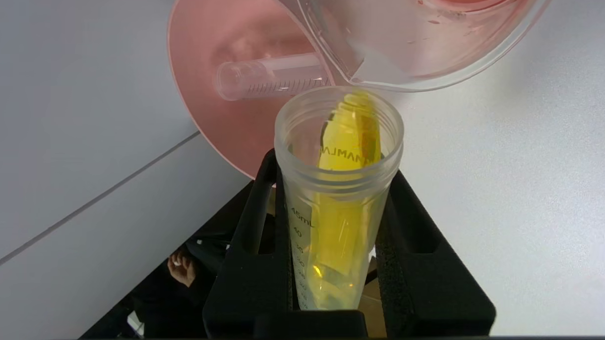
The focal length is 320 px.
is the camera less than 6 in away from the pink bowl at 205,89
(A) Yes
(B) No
B
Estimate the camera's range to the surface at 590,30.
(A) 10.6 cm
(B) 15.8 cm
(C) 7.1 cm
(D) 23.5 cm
B
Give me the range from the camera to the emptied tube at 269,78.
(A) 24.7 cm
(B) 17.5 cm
A
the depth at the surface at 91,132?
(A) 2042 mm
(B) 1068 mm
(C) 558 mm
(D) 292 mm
D
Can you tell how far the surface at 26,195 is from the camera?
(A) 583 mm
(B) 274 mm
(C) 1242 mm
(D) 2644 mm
B
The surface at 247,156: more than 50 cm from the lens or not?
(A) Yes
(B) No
B
